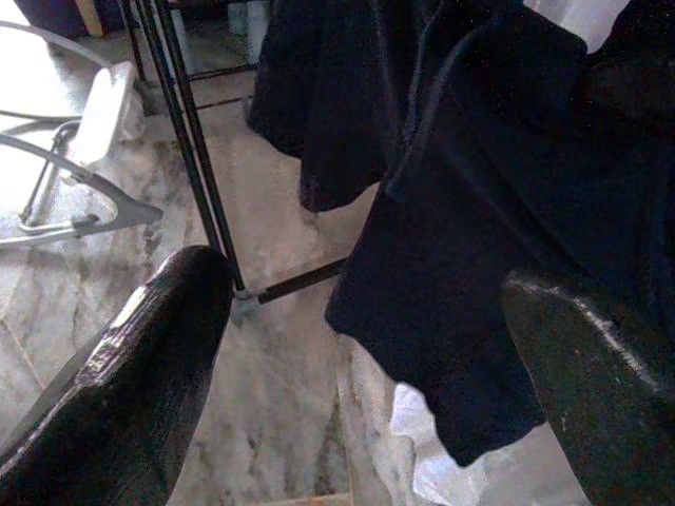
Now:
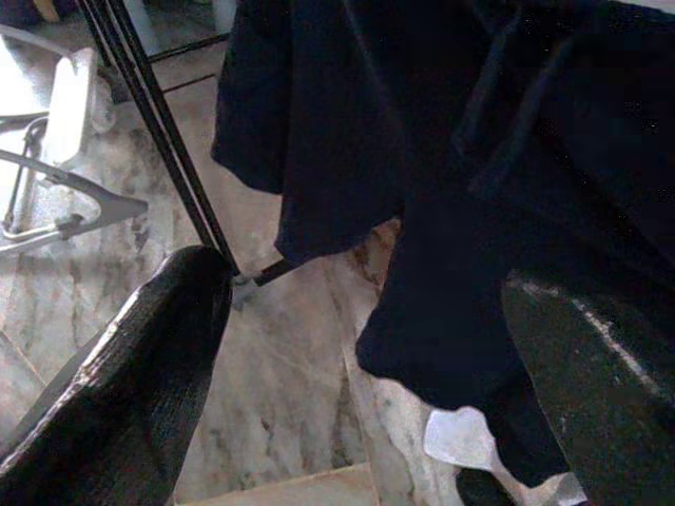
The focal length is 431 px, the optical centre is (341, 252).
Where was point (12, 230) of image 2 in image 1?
[28, 223]
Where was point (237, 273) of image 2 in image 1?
[241, 288]
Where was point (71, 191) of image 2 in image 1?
[91, 192]
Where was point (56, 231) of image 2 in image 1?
[71, 228]
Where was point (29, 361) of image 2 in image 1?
[24, 352]
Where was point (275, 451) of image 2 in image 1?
[259, 471]
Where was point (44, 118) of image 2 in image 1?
[76, 122]
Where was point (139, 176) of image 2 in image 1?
[157, 186]
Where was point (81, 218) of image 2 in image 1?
[97, 219]
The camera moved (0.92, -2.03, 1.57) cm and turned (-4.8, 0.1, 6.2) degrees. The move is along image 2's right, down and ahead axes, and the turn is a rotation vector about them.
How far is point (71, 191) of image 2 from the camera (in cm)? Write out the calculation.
In image 1: (91, 192)
Lens distortion: small
With the camera's turn undone = (91, 192) rotated by (4.8, -0.1, -6.2) degrees = (80, 183)
Shift in x = 80 - 71 = 9 px, too small to triangulate
Depth ≈ 93.4 cm
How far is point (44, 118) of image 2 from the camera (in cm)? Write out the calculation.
In image 1: (76, 122)
Lens distortion: small
With the camera's turn undone = (76, 122) rotated by (4.8, -0.1, -6.2) degrees = (53, 112)
Shift in x = 53 - 44 = 9 px, too small to triangulate
Depth ≈ 104.1 cm
